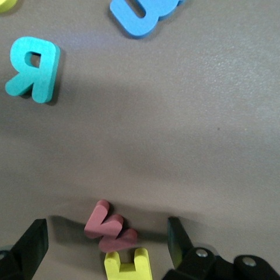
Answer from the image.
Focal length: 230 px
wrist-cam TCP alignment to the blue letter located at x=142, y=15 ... Right 1 inch / up 5 inches
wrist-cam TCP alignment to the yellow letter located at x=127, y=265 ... Right 1 inch / down 1 inch
